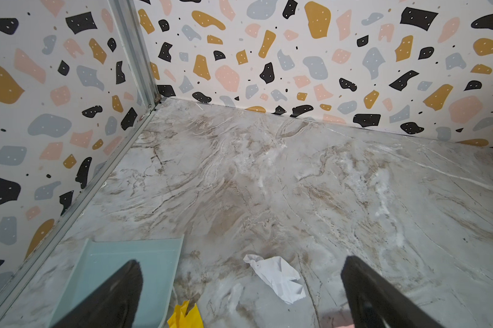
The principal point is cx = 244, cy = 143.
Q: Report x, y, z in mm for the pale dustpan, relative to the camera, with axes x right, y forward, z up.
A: -108, 266, -136
